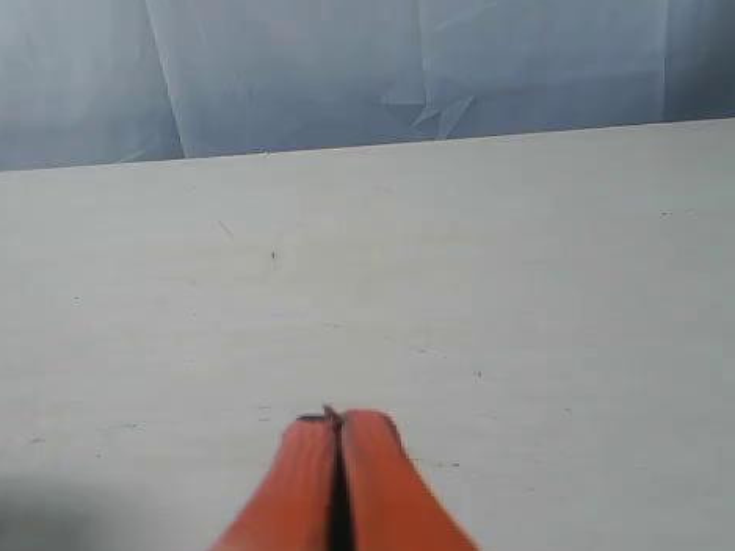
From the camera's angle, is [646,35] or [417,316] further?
[646,35]

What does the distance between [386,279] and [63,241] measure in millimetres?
253

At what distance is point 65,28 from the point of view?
27.48 inches

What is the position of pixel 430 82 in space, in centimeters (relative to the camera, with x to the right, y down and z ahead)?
(5.9, -18.2, 72.7)

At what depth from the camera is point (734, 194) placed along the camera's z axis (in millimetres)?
563

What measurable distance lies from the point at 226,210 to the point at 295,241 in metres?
0.082

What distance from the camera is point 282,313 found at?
1.563ft

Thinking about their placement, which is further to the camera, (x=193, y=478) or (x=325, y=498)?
(x=193, y=478)

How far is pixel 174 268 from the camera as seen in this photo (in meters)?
0.530

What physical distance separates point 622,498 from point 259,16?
51.9 cm

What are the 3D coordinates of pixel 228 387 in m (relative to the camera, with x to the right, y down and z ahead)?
(-0.076, 0.061, 0.420)

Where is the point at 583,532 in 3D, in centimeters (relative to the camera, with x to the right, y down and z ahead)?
(9.0, 10.7, 32.8)

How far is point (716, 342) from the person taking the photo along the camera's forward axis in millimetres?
427

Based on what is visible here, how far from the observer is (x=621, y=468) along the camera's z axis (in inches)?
14.01

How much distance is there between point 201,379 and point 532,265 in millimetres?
222

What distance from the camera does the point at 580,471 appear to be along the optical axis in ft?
1.167

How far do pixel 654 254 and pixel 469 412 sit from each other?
7.59 inches

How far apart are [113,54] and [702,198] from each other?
51.9cm

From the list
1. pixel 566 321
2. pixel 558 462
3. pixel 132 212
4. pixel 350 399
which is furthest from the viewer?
pixel 132 212

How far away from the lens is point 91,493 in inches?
14.27

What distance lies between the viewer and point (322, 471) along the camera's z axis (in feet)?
0.312

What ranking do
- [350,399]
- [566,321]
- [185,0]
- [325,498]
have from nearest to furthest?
1. [325,498]
2. [350,399]
3. [566,321]
4. [185,0]

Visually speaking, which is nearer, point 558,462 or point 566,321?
point 558,462
